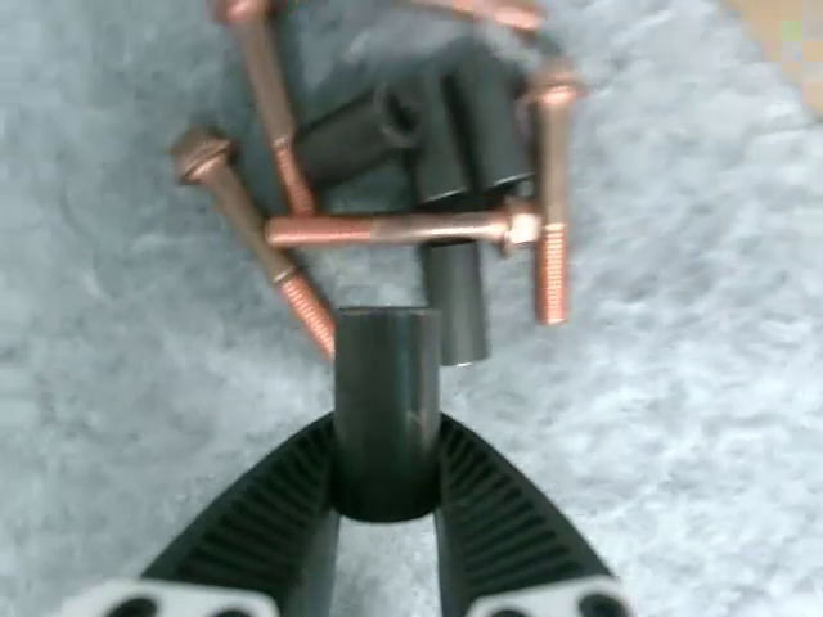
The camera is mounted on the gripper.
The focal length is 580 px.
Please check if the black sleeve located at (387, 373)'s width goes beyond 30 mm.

Nope.

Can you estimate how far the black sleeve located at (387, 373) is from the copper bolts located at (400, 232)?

Best guess: 6.7 cm.

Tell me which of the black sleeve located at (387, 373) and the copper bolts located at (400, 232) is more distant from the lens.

Farther: the copper bolts

